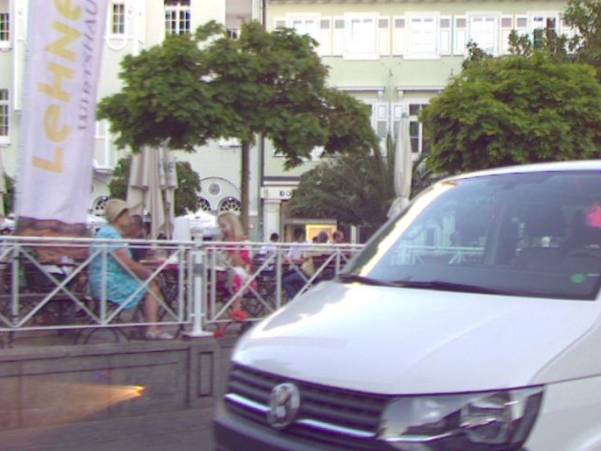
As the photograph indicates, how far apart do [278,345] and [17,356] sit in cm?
369

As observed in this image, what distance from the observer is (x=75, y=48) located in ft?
24.1

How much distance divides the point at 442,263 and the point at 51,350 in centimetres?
397

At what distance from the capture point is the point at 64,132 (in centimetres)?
726

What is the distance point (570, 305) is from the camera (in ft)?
10.4

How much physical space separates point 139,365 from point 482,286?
4440mm

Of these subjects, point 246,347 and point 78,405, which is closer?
point 246,347

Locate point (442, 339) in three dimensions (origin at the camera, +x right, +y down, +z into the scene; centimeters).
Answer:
(52, 40, 315)

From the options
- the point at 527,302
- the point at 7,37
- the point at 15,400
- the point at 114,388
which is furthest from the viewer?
the point at 114,388

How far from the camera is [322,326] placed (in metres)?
3.58

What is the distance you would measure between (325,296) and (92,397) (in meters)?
3.72

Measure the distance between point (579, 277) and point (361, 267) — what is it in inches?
50.3

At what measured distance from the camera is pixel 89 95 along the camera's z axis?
749 centimetres

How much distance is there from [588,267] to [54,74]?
5042 mm

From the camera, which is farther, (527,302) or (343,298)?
(343,298)

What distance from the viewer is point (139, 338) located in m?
7.35

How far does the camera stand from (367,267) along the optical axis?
427 centimetres

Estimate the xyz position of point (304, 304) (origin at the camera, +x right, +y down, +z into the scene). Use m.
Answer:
(0.03, 0.35, 3.94)

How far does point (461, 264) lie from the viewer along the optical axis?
12.0ft

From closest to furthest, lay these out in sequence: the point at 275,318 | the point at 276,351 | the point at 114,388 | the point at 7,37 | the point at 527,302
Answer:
the point at 7,37
the point at 527,302
the point at 276,351
the point at 275,318
the point at 114,388

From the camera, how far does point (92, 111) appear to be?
8.80m

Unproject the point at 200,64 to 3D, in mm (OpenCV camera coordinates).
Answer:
(-972, -1520, 8737)
